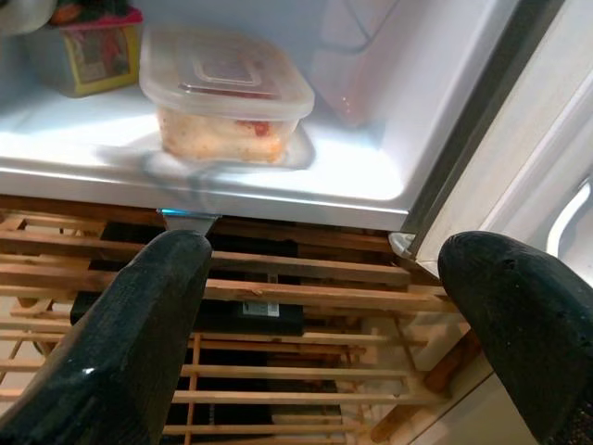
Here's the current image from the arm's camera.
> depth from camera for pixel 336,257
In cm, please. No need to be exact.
35
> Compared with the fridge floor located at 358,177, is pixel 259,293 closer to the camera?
yes
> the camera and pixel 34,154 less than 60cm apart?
yes
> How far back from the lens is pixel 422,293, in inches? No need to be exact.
12
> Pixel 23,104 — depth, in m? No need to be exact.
0.32
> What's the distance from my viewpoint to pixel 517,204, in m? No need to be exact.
0.21
